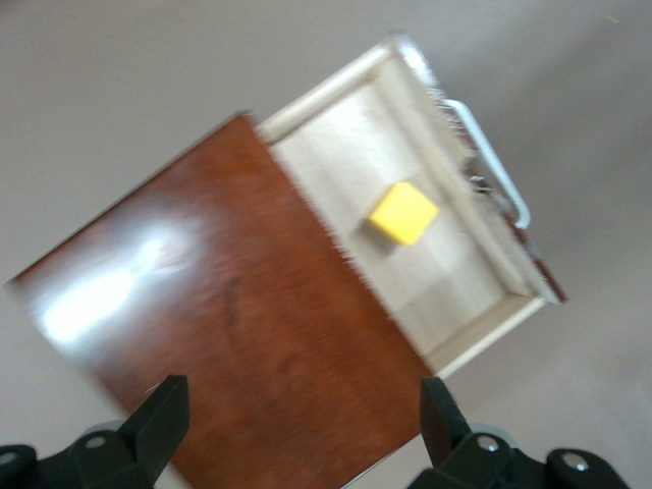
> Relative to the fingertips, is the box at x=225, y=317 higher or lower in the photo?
In the photo, the box at x=225, y=317 appears higher than the fingertips.
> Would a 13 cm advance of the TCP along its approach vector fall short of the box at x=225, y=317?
yes
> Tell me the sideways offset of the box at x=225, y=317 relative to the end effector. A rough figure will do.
My estimate is 8 cm left.
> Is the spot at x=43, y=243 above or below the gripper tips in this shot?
The spot at x=43, y=243 appears above the gripper tips in the shot.
